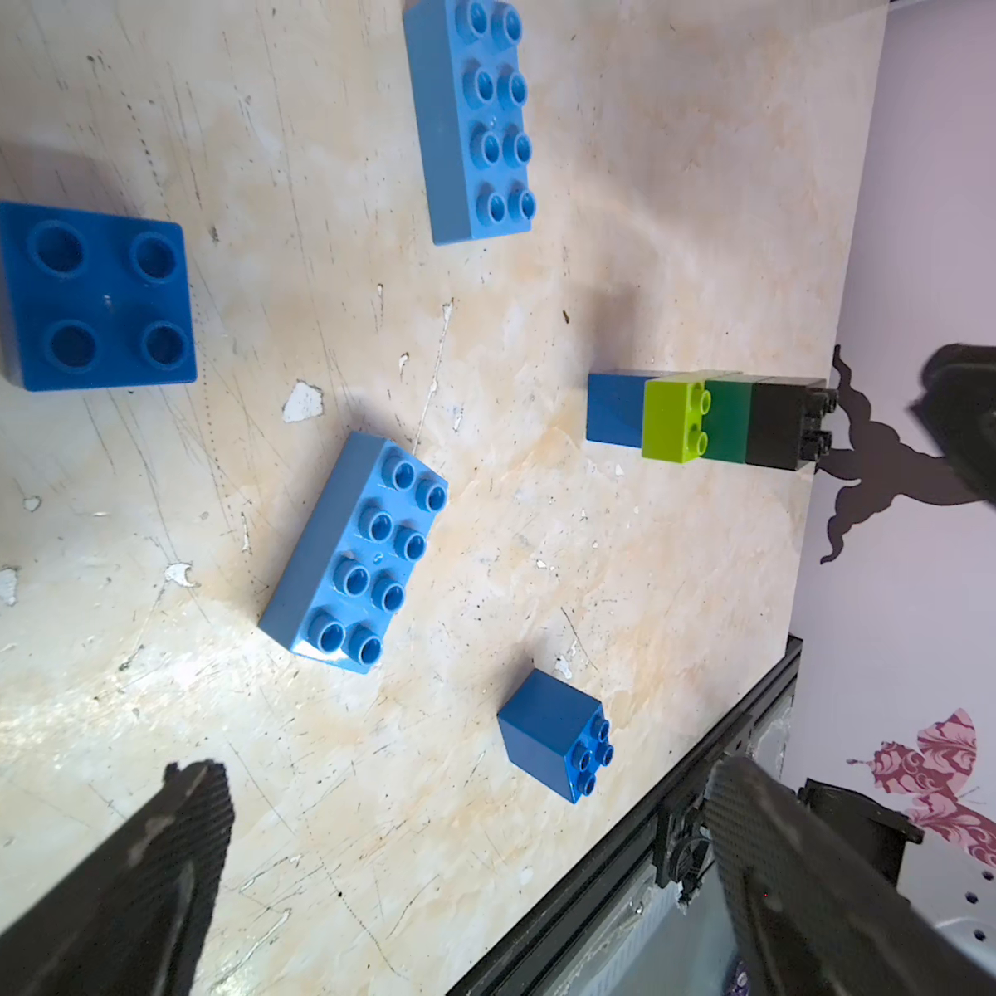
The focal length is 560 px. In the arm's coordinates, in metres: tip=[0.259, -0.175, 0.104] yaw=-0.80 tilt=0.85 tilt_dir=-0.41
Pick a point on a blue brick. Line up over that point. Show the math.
Blue brick: pixel (89, 275)
Spot straight below the gripper: (229, 626)
Offset right in the picture ≈ -0.031 m
Offset up in the picture ≈ 0.084 m
Picture right, in the arm's axes = (cos(yaw), sin(yaw)) = (cos(-0.80), sin(-0.80)) = (0.697, -0.717)
Picture up, in the arm's axes = (-sin(yaw), cos(yaw)) = (0.717, 0.697)
Move = offset right × picture right + offset up × picture up = -0.031 × (0.697, -0.717) + 0.084 × (0.717, 0.697) = (0.039, 0.081) m
Target = tip + move = (0.259, -0.175) + (0.039, 0.081) = (0.298, -0.094) m
Distance to move = √(0.039² + 0.081²) = 0.090 m
Lined up before moving (within 0.02 m)? 0.090 ≥ 0.02, so no
